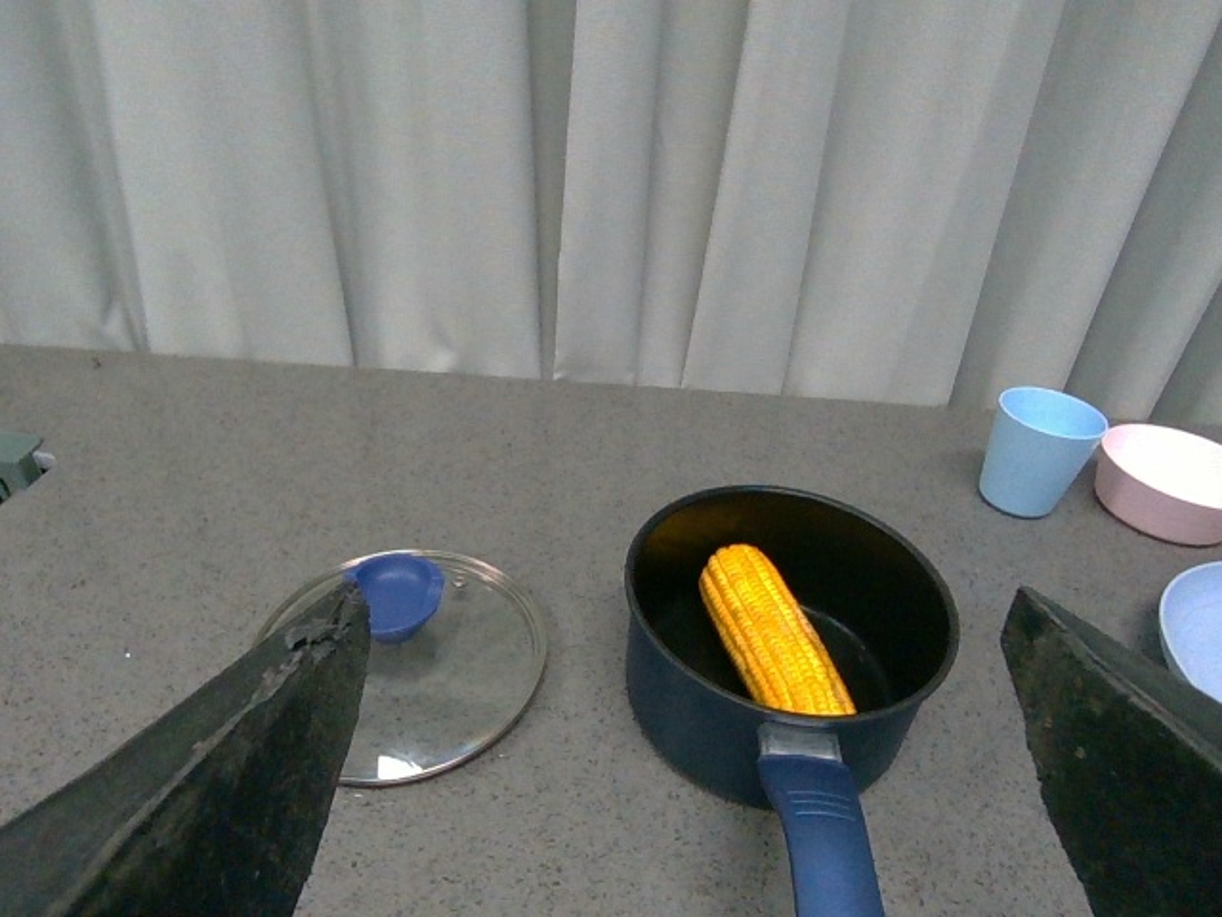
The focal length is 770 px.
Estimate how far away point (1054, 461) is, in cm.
55.9
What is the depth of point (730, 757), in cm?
35.5
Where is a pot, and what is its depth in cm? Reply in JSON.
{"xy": [875, 600], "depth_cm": 44.3}
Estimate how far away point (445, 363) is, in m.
0.739
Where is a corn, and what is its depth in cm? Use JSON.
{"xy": [783, 660], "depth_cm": 37.7}
